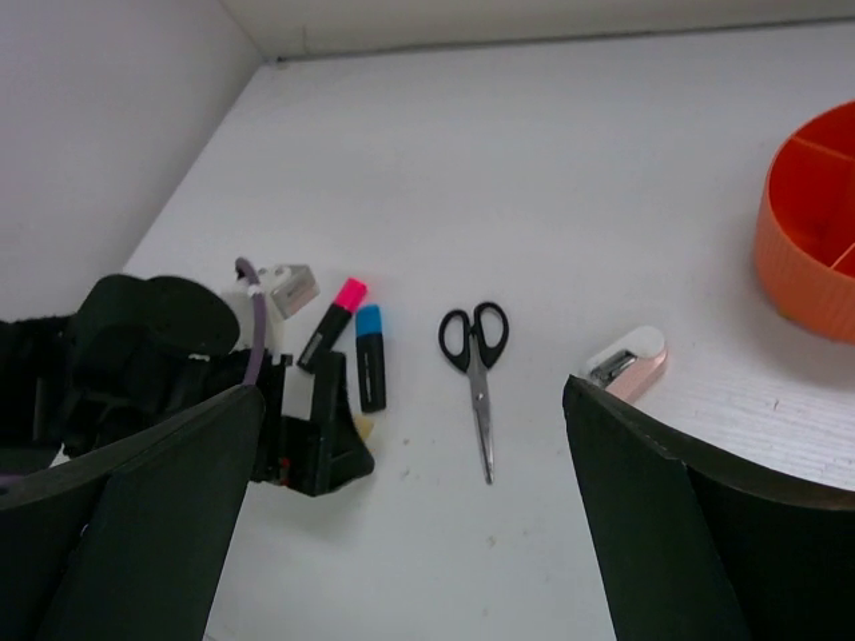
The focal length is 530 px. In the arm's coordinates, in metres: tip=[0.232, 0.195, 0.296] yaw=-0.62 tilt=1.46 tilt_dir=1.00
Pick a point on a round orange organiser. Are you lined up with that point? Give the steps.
Round orange organiser: pixel (806, 223)
Spot straight below the gripper: (575, 550)
Offset right in the image ≈ 0.196 m
Offset up in the image ≈ 0.189 m
Image right, in the arm's axes = (cos(yaw), sin(yaw)) = (cos(-0.62), sin(-0.62)) = (0.814, -0.581)
Image up, in the arm's axes = (-sin(yaw), cos(yaw)) = (0.581, 0.814)
Move = offset right × image right + offset up × image up = 0.196 × (0.814, -0.581) + 0.189 × (0.581, 0.814) = (0.269, 0.040) m
Goal = tip + move = (0.232, 0.195) + (0.269, 0.040) = (0.501, 0.235) m
Distance to move = √(0.269² + 0.040²) = 0.272 m
Lined up (within 0.02 m)? 0.272 ≥ 0.02, so no
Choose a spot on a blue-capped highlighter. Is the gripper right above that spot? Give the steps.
Blue-capped highlighter: pixel (369, 326)
Spot straight below the gripper: (575, 550)
Offset right in the image ≈ -0.158 m
Offset up in the image ≈ 0.206 m
Image right, in the arm's axes = (cos(yaw), sin(yaw)) = (cos(-0.62), sin(-0.62)) = (0.814, -0.581)
Image up, in the arm's axes = (-sin(yaw), cos(yaw)) = (0.581, 0.814)
Move = offset right × image right + offset up × image up = -0.158 × (0.814, -0.581) + 0.206 × (0.581, 0.814) = (-0.009, 0.259) m
Goal = tip + move = (0.232, 0.195) + (-0.009, 0.259) = (0.223, 0.454) m
Distance to move = √((-0.009)² + 0.259²) = 0.259 m
Lined up (within 0.02 m)? 0.259 ≥ 0.02, so no
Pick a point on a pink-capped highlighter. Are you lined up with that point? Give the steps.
Pink-capped highlighter: pixel (354, 290)
Spot straight below the gripper: (575, 550)
Offset right in the image ≈ -0.177 m
Offset up in the image ≈ 0.252 m
Image right, in the arm's axes = (cos(yaw), sin(yaw)) = (cos(-0.62), sin(-0.62)) = (0.814, -0.581)
Image up, in the arm's axes = (-sin(yaw), cos(yaw)) = (0.581, 0.814)
Move = offset right × image right + offset up × image up = -0.177 × (0.814, -0.581) + 0.252 × (0.581, 0.814) = (0.002, 0.308) m
Goal = tip + move = (0.232, 0.195) + (0.002, 0.308) = (0.234, 0.503) m
Distance to move = √(0.002² + 0.308²) = 0.308 m
Lined up (within 0.02 m)? 0.308 ≥ 0.02, so no
